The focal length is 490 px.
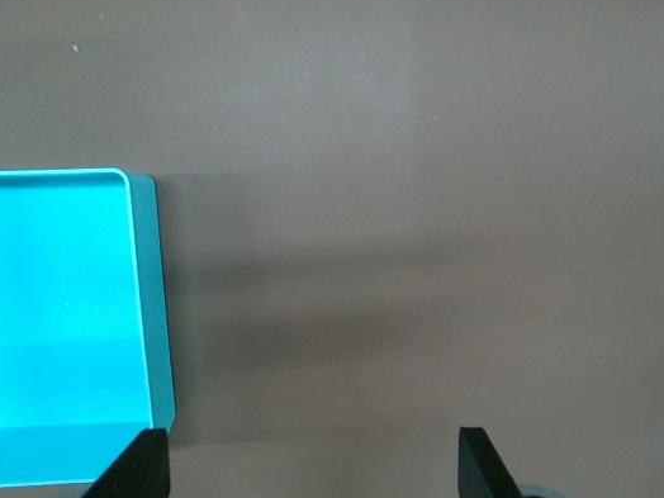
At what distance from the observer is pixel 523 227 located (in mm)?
573

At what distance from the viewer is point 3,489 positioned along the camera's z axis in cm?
61.9

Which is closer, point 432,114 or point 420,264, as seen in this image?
point 432,114

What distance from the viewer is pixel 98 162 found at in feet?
1.780

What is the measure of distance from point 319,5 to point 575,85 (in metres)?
0.297

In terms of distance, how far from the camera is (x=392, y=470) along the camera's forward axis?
2.084ft

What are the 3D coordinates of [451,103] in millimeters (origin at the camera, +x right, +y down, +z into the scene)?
(133, -162, 541)

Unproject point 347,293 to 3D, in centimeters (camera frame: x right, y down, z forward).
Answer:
(1.9, 5.3, 58.3)

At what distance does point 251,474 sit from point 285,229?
0.322 m

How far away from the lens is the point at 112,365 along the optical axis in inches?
23.15

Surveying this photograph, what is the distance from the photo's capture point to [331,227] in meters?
0.566

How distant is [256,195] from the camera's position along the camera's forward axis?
21.87 inches

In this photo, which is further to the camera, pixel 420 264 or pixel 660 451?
pixel 660 451

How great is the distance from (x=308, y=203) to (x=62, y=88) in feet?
0.942

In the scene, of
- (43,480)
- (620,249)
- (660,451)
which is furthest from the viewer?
(660,451)

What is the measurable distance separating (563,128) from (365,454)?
465 millimetres

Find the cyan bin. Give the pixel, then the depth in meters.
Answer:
(150, 309), 0.508 meters

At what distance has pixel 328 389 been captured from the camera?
1.994 feet
